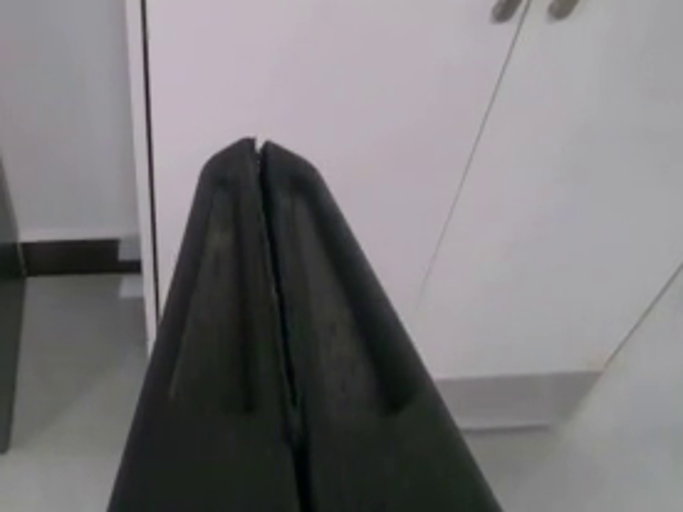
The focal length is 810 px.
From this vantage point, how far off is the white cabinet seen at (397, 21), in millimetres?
556
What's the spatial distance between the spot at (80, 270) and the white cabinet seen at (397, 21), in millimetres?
766
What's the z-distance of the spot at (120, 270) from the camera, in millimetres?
1178
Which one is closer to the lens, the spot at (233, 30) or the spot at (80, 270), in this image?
spot at (233, 30)
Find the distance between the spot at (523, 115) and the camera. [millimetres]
657
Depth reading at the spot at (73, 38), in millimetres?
850
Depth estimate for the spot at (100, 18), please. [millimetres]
838
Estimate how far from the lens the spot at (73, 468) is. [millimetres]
999
